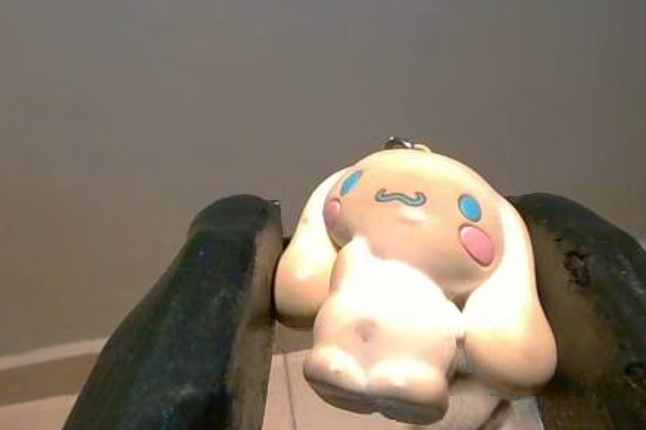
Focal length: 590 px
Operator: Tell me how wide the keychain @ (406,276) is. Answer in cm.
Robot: Somewhere near 3.8 cm.
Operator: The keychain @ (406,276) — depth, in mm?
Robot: Roughly 77 mm.
